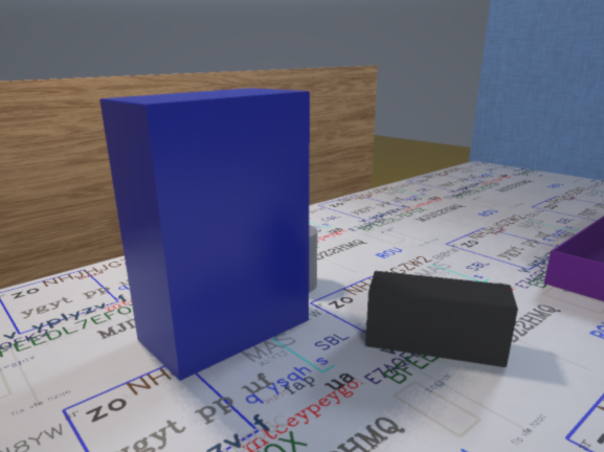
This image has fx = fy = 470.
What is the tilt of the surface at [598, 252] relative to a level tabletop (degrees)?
1°.
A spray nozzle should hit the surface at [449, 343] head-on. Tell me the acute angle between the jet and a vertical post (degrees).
90°.
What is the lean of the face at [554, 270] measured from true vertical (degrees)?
0°.
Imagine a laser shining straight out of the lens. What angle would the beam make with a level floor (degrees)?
19°.
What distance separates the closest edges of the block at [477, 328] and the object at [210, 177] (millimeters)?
55 millimeters.
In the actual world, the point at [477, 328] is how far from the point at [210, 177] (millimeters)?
227 millimeters.
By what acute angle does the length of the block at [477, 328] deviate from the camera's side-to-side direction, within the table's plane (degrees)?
15°.
